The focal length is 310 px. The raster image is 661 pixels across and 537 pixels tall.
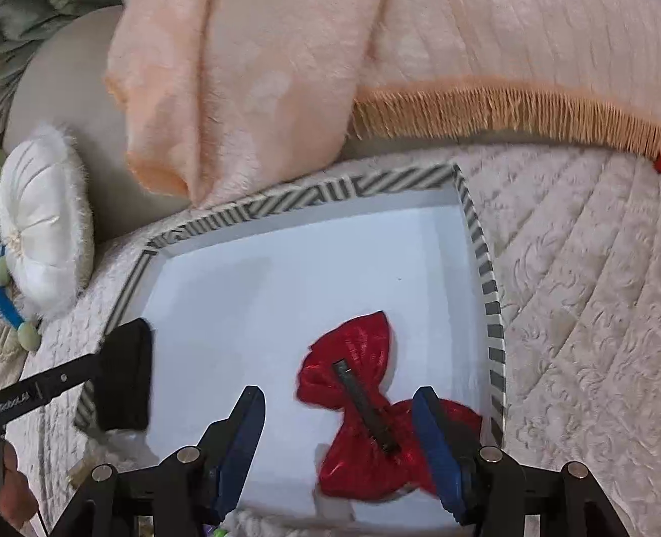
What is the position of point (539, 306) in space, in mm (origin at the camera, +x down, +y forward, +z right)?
(18, 155, 125)

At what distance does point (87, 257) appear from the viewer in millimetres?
413

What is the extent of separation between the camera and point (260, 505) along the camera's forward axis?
0.135 m

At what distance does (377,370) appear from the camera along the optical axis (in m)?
0.154

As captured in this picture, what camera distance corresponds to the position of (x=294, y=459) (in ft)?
0.485

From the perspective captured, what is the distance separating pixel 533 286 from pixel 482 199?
9.0cm

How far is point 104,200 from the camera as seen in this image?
48.0 centimetres

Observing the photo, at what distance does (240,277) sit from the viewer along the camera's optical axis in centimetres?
26.3

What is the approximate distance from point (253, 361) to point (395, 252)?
0.125 meters

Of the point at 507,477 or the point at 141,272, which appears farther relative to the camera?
the point at 141,272

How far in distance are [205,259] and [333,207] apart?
0.472 feet

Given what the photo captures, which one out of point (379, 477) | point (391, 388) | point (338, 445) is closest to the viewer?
point (379, 477)

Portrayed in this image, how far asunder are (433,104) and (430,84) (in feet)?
0.063

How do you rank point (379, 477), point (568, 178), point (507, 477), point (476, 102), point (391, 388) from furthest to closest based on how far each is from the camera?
point (476, 102) > point (568, 178) > point (391, 388) > point (379, 477) > point (507, 477)

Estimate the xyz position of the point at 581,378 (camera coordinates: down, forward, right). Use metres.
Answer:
(0.053, 0.119, 0.136)

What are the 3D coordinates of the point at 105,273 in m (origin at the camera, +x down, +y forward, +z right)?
(-0.006, 0.433, -0.384)

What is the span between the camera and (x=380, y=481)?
11.4cm

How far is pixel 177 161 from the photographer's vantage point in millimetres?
356

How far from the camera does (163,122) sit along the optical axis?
11.86 inches

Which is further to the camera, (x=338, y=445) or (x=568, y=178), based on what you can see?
(x=568, y=178)

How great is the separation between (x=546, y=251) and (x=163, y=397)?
1.011 ft

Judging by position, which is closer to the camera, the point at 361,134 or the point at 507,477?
the point at 507,477

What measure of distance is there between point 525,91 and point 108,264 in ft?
2.096
